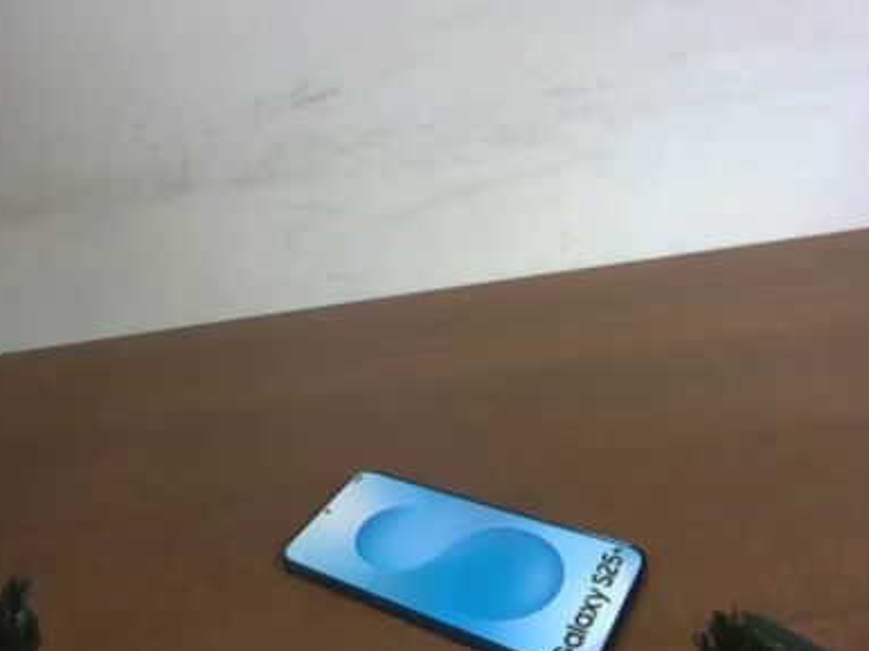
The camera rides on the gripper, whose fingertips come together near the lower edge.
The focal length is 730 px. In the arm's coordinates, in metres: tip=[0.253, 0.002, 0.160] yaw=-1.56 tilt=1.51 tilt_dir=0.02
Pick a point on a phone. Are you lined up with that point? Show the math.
Phone: at (518, 584)
Spot straight below the gripper: below the picture
Error right in the picture: about 0.032 m
Error up in the picture: about 0.169 m
Picture right, in the arm's axes = (cos(yaw), sin(yaw)) = (cos(-1.56), sin(-1.56)) = (0.011, -1.000)
Picture up, in the arm's axes = (-sin(yaw), cos(yaw)) = (1.000, 0.011)
Move = error right * picture right + error up * picture up = 0.032 * (0.011, -1.000) + 0.169 * (1.000, 0.011) = (0.169, -0.030) m
New position = tip + move = (0.253, 0.002) + (0.169, -0.030) = (0.422, -0.028) m
Distance to move = sqrt(0.169^2 + (-0.030)^2) = 0.172 m
Lined up (within 0.02 m)? 0.172 >= 0.02, so no
